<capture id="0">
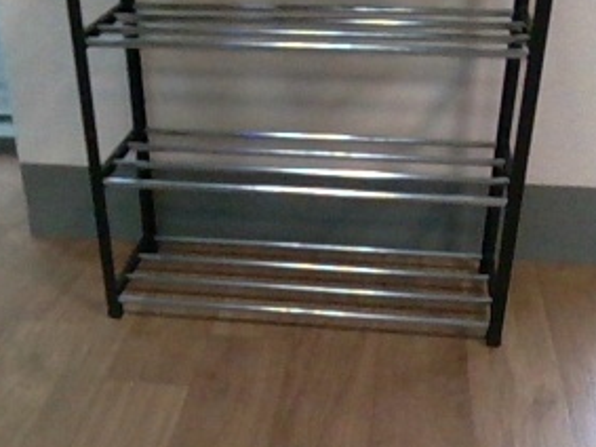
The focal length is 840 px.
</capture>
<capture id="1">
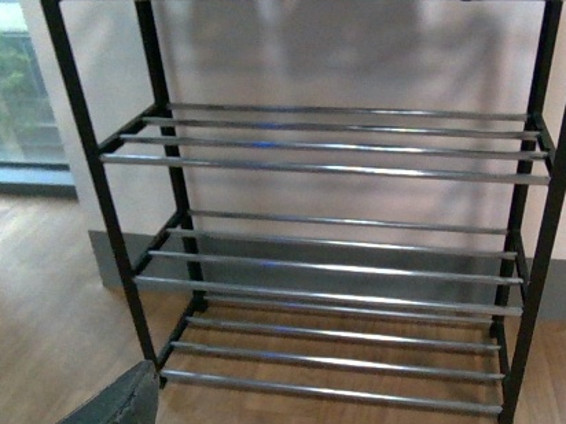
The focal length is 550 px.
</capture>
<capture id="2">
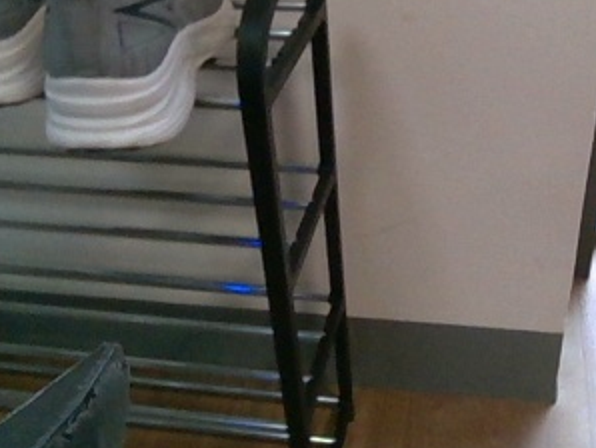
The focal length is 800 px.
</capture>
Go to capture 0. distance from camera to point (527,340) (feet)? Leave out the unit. 3.4
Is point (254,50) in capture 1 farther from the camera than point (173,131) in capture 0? no
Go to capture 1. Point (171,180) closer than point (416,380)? no
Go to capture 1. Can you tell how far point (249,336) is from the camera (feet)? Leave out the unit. 2.8
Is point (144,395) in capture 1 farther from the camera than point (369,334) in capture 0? no
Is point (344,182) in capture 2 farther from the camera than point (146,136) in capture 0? no
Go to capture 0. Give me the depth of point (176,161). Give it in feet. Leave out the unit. 4.1
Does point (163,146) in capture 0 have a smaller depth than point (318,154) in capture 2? no
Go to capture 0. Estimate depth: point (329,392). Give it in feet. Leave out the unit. 3.1
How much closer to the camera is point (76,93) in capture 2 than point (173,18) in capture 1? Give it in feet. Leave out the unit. 0.8
